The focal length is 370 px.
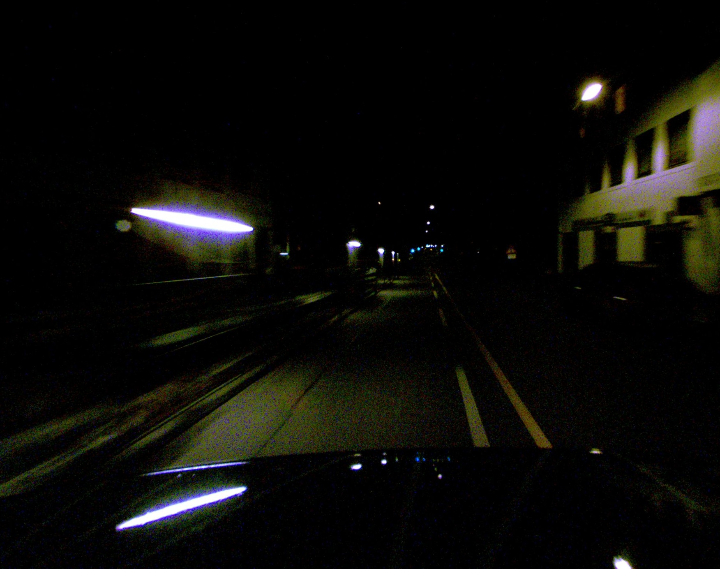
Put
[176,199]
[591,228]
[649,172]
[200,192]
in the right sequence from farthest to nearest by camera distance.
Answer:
[200,192] > [176,199] > [591,228] > [649,172]

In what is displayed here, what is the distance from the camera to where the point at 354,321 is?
10404mm

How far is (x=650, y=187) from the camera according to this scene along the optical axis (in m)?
11.6

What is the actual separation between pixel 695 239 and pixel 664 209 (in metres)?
1.78

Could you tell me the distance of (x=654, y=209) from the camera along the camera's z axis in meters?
11.4

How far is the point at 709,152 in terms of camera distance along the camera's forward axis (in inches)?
328

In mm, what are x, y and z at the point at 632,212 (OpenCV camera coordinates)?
(10556, -2748, 12820)

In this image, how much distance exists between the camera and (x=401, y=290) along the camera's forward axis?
62.7 ft

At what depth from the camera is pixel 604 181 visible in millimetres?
14891

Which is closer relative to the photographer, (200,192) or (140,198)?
(140,198)

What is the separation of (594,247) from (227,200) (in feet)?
69.3

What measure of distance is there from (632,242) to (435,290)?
899 centimetres

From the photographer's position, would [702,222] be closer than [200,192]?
Yes

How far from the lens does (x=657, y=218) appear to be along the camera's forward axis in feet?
37.1

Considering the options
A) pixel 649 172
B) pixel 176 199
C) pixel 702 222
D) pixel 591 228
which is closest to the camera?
pixel 702 222

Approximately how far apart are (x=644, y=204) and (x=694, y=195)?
255cm

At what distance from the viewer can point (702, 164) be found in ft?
28.1

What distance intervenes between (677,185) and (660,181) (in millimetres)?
892

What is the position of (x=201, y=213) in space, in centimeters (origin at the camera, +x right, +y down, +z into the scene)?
(-837, -392, 2194)

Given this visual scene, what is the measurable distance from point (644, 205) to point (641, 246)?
59.4 inches

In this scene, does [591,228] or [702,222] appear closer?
[702,222]

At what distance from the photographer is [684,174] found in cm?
986

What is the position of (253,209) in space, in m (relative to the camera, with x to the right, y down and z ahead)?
(-7.28, -5.39, 27.94)
